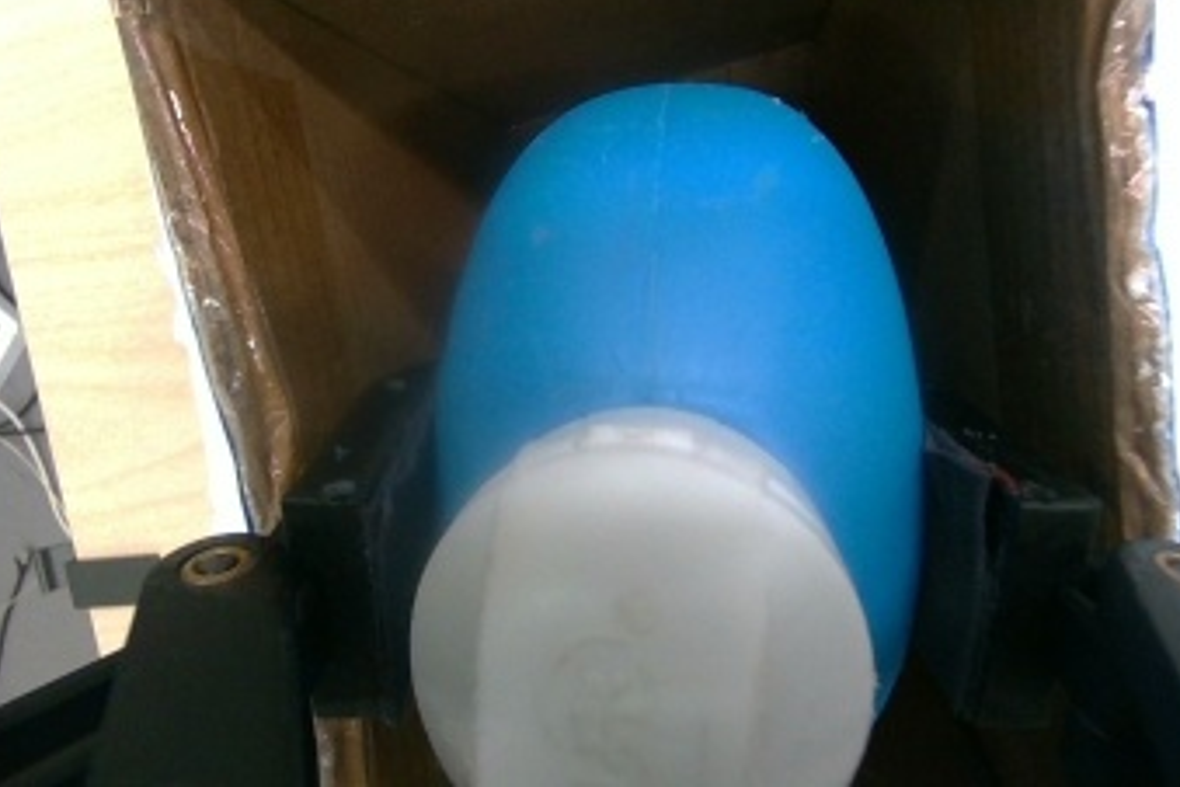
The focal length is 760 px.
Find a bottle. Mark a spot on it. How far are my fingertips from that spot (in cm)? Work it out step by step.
Where the fingertips would meet: pixel (642, 420), depth ≈ 11.4 cm
Bottle: pixel (666, 586), depth ≈ 6.0 cm
Ahead = object depth − fingertip depth = 6.0 − 11.4 = -5.4 cm
Right of the fingertips ≈ -0.3 cm
Down from the fingertips ≈ 1.0 cm
Total distance = √(ahead² + right² + down²) = √((-5.4)² + (-0.3)² + 1.0²) = 5.5 cm
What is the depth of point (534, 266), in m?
0.083
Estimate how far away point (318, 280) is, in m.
0.108
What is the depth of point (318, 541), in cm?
7.0
